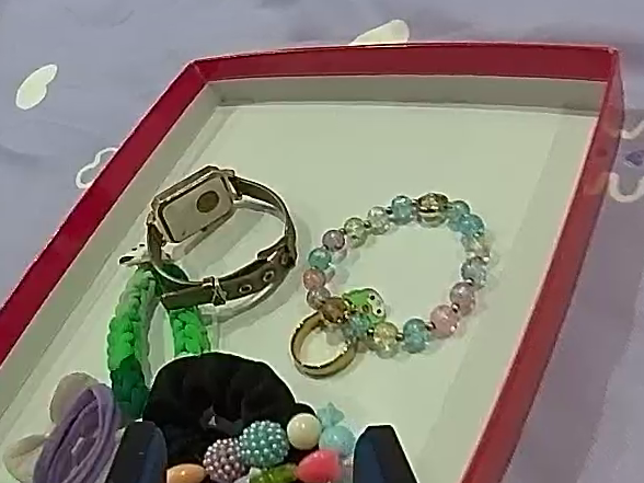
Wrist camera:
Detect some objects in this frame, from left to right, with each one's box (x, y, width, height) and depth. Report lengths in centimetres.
green braided bracelet: [107, 264, 104, 155], 25.6 cm
black scrunchie: [143, 353, 169, 111], 20.3 cm
brown strap wristwatch: [146, 166, 151, 144], 27.6 cm
colorful beaded bracelet: [290, 193, 201, 185], 20.9 cm

